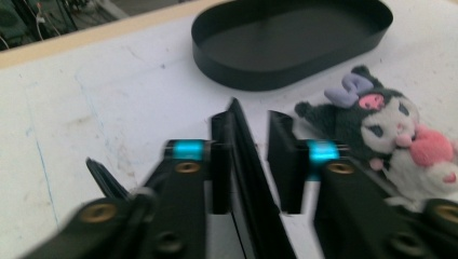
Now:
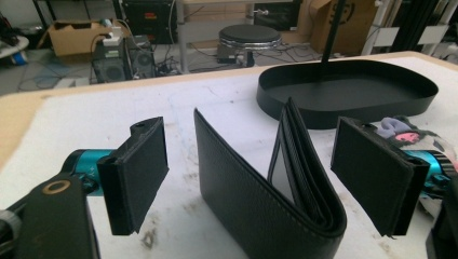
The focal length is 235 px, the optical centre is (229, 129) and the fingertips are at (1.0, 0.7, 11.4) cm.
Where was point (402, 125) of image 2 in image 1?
[365, 83]
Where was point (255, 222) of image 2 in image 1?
out of view
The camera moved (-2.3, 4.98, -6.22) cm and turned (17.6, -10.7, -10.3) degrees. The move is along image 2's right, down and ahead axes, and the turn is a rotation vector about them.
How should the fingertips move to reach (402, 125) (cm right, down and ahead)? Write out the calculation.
Match in image 1: (365, 83)
Lens distortion: small
Without the rotation = (365, 83) rotated by (-17.6, 10.7, 10.3) degrees = (432, 188)
Parallax in y = 188 - 125 = 63 px
Pixels from centre = 188 - 129 = 59 px
Depth = (focal length * move down - pixels from centre * move ahead) / parallax = (235 * 4.98 - 59 * (-6.22)) / 63 = (1170.3 - (-366.98)) / 63 = 1537.28 / 63 = 24.4 cm
Right of the camera ~ 18.2 cm
Down from the camera ~ -0.4 cm
From the fingertips = (right, down, depth) - fingertips = (18.2, -0.4, 24.4) - (1.0, 0.7, 11.4) = (17.2, -1.1, 13.0) cm
Is that point where the fingertips would close? no
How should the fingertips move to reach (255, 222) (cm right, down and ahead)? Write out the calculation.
Match in image 1: out of view, so can't triangulate
Depth by eye ~ 13.6 cm
Right of the camera = (x - centre x) * depth / focal length = (255 - 229) * 13.6 / 235 = 1.5 cm
Down from the camera = (y - centre y) * depth / focal length = (222 - 129) * 13.6 / 235 = 5.4 cm
From the fingertips = (right, down, depth) - fingertips = (1.5, 5.4, 13.6) - (1.0, 0.7, 11.4) = (0.5, 4.7, 2.2) cm
Is that point where the fingertips would close? no
